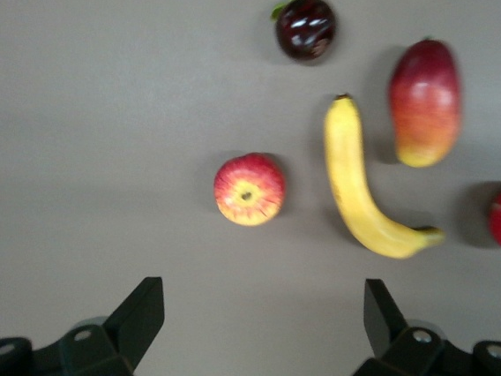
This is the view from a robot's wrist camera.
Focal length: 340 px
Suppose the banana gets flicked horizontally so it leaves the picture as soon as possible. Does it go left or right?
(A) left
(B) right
(B) right
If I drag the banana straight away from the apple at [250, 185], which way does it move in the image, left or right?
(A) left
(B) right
(B) right
